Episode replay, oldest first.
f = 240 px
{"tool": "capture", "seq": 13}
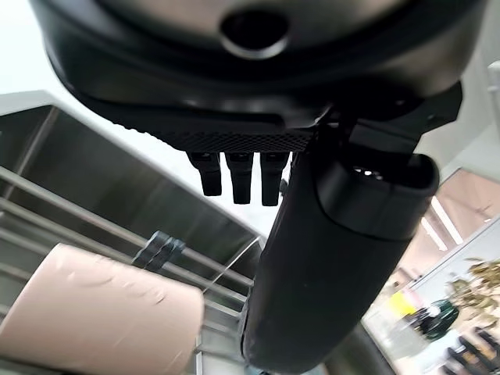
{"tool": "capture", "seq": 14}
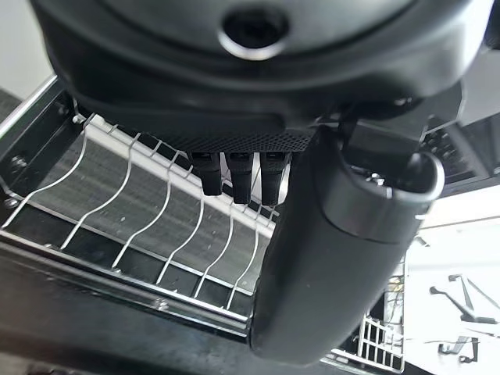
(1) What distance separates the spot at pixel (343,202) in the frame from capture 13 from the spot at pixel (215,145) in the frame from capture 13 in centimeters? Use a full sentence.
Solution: As the crow flies, the spot at pixel (343,202) in the frame from capture 13 to the spot at pixel (215,145) in the frame from capture 13 is 4.5 cm.
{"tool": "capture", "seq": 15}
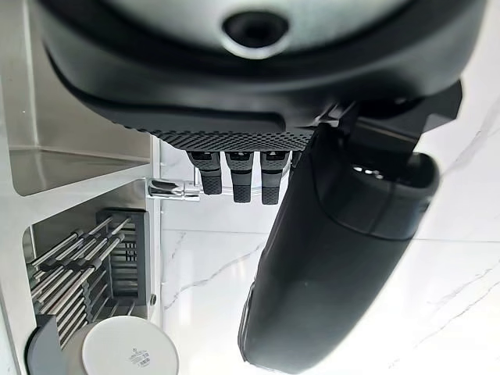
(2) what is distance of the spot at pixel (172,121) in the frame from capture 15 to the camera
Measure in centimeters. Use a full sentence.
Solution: Relative to the camera, the spot at pixel (172,121) in the frame from capture 15 sits at a depth of 6.7 cm.
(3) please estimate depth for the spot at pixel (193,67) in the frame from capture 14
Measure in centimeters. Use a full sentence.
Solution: The z-distance from the camera to the spot at pixel (193,67) in the frame from capture 14 is 5.2 cm.
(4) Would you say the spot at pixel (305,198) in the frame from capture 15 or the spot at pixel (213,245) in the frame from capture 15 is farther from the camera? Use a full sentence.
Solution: Of the spot at pixel (305,198) in the frame from capture 15 and the spot at pixel (213,245) in the frame from capture 15, the more remote from the camera is the spot at pixel (213,245) in the frame from capture 15.
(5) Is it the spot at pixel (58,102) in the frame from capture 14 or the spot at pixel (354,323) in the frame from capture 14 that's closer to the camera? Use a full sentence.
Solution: Of the spot at pixel (58,102) in the frame from capture 14 and the spot at pixel (354,323) in the frame from capture 14, nearest the camera position is the spot at pixel (354,323) in the frame from capture 14.
